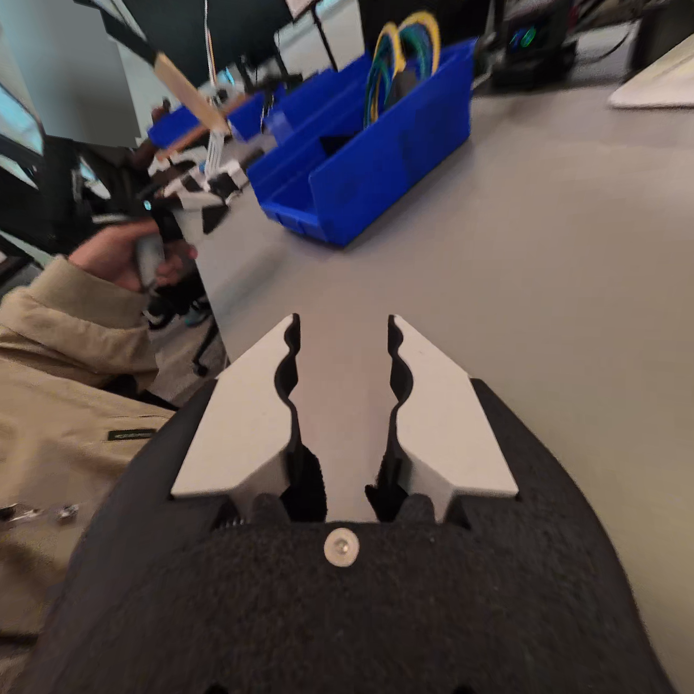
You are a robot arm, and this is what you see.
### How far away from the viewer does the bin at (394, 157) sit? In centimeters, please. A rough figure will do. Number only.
38

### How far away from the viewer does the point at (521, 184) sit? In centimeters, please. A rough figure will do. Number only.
32

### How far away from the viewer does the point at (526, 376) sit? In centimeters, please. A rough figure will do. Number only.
20

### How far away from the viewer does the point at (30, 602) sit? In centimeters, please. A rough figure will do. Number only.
19

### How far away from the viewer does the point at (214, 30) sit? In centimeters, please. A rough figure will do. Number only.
267

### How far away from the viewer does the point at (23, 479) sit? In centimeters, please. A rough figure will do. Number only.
22

